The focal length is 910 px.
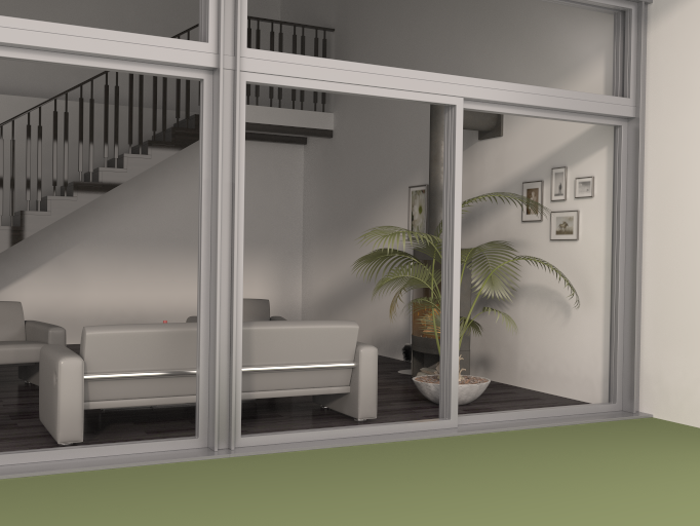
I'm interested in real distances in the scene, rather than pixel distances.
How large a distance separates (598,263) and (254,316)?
11.4 ft

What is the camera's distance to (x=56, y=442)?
5623mm

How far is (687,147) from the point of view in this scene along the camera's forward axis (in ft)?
20.7

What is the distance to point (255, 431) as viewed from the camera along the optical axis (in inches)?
235

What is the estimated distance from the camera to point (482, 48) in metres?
8.71

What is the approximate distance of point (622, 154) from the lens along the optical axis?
6.70 m

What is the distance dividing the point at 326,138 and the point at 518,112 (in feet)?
19.3

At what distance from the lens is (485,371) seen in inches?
338

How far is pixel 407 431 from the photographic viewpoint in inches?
231

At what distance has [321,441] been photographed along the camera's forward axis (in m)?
5.58

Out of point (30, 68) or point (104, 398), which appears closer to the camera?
point (104, 398)

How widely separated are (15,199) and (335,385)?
6481 millimetres

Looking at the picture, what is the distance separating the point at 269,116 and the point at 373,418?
608 cm

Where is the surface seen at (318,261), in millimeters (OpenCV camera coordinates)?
(-416, -21, 12274)

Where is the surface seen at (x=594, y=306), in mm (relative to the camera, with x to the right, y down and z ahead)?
(1964, 350, 7185)

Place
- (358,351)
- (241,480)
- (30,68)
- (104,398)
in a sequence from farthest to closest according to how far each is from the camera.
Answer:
1. (30,68)
2. (358,351)
3. (104,398)
4. (241,480)

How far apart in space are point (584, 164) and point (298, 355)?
2.93m

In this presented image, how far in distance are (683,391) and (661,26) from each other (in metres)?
2.67

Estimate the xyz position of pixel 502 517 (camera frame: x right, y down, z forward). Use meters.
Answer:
(0.68, 1.14, 4.02)

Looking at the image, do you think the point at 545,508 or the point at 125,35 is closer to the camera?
the point at 545,508

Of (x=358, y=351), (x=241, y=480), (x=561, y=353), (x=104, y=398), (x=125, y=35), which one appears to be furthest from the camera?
(x=561, y=353)

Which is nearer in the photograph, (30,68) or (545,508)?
(545,508)

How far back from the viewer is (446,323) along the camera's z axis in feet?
19.9
